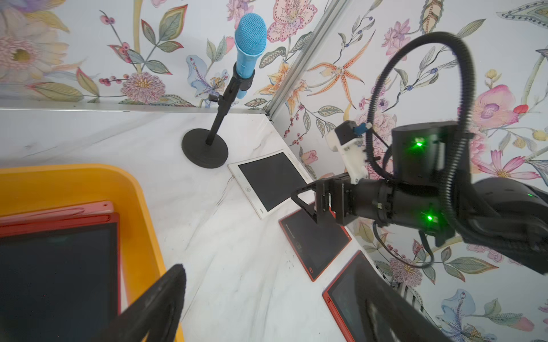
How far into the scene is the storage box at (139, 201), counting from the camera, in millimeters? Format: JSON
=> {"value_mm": 261}
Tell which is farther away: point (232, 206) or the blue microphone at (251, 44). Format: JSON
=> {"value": "point (232, 206)"}
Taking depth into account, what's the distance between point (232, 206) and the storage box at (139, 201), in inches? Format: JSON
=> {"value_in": 7.6}
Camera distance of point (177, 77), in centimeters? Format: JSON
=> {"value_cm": 48.0}
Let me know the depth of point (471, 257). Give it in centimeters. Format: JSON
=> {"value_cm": 49.0}
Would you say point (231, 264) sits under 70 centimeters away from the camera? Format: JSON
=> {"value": true}
